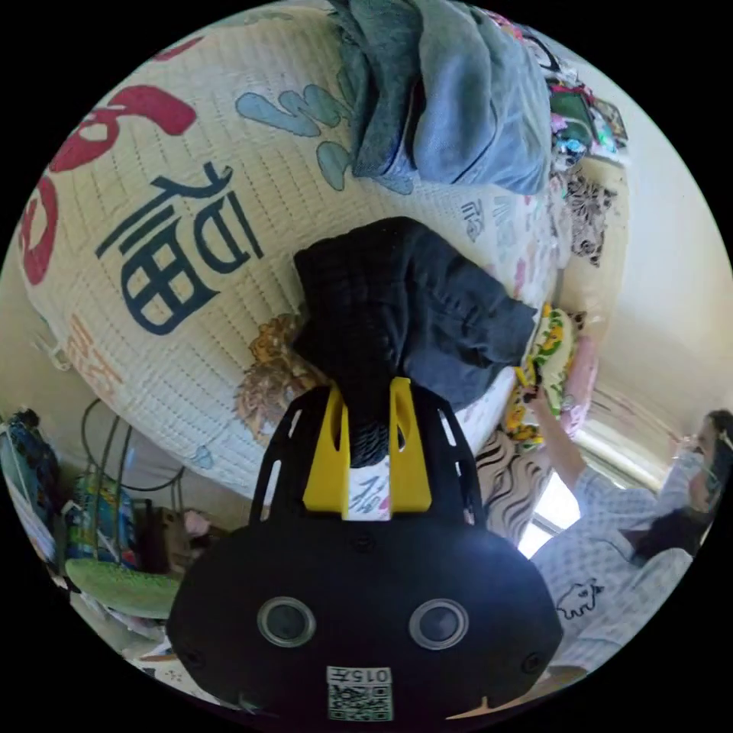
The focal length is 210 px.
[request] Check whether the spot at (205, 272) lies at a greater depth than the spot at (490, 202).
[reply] No
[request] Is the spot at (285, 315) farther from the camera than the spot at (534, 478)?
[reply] No
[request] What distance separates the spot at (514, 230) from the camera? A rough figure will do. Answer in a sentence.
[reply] The spot at (514, 230) sits about 12 inches away.
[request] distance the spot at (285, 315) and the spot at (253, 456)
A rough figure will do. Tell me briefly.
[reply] Somewhere around 4 inches.
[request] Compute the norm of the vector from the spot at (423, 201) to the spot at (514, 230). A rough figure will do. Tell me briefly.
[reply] Close to 12 inches.
